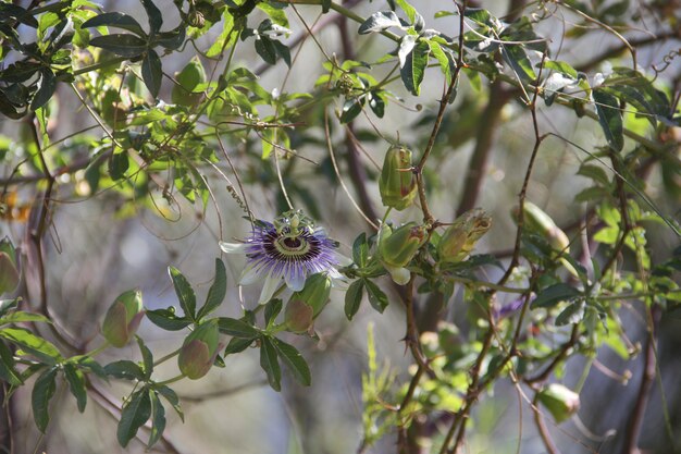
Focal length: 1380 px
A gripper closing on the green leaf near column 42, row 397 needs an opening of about 12 mm.
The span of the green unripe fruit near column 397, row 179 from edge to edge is 23 mm.
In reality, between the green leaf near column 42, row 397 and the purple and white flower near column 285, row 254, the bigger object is the purple and white flower.
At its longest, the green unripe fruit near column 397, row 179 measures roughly 39 mm.
